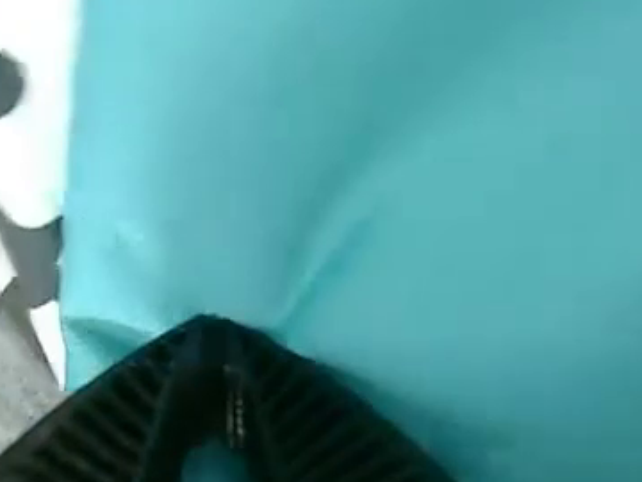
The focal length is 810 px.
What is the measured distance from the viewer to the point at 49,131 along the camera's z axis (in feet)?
0.416

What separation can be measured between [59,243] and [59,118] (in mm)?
22

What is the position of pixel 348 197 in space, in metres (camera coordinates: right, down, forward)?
(0.004, -0.007, 0.124)

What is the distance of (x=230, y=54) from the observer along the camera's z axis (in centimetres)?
11.6

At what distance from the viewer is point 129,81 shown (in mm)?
119

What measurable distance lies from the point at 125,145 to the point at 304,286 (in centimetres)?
3.6

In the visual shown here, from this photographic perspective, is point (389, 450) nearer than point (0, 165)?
Yes

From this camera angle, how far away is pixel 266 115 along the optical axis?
0.392 feet

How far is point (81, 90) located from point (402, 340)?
0.063 m

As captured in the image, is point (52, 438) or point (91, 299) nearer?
point (52, 438)

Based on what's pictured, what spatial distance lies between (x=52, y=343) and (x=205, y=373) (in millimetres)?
44

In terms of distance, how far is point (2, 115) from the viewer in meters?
0.129

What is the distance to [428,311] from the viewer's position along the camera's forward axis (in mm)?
127

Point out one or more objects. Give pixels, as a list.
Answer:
- teal shirt (502,124)

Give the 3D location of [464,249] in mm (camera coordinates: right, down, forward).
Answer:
(22, 1, 123)

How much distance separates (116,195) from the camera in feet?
0.416

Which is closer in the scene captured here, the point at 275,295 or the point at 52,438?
the point at 52,438

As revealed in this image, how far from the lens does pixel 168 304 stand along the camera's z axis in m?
0.133
